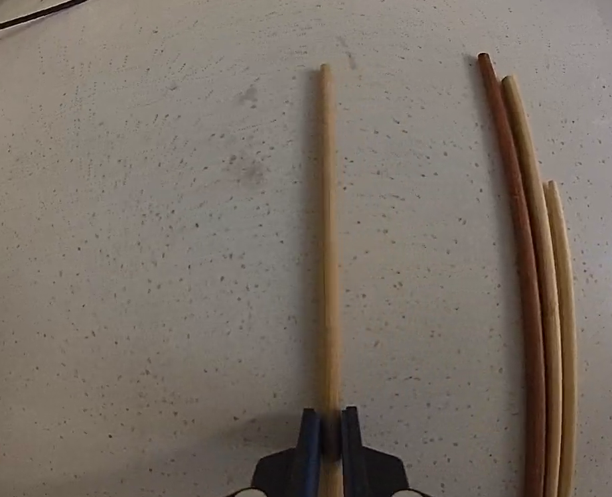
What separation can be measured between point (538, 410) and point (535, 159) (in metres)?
0.093

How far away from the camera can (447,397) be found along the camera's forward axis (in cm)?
12.2

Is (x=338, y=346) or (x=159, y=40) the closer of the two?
(x=338, y=346)

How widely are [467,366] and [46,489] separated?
0.169m

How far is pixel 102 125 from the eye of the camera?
0.489 ft

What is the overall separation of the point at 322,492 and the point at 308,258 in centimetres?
7.8

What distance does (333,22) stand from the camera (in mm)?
156

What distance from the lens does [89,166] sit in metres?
0.145

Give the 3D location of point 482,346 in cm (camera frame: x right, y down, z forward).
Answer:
(5.9, 3.1, 12.5)

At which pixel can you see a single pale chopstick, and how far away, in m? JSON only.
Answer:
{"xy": [326, 251], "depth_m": 0.133}

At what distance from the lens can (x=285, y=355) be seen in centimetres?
12.7

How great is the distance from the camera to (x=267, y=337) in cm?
12.8

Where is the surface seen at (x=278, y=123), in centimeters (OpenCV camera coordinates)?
(-1.0, -4.6, 14.5)

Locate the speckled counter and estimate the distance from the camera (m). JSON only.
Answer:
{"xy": [109, 278], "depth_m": 0.135}

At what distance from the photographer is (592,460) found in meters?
0.113

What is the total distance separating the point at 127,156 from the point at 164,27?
6.7cm

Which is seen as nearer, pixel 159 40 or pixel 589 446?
pixel 589 446

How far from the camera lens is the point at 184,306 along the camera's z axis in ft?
0.431
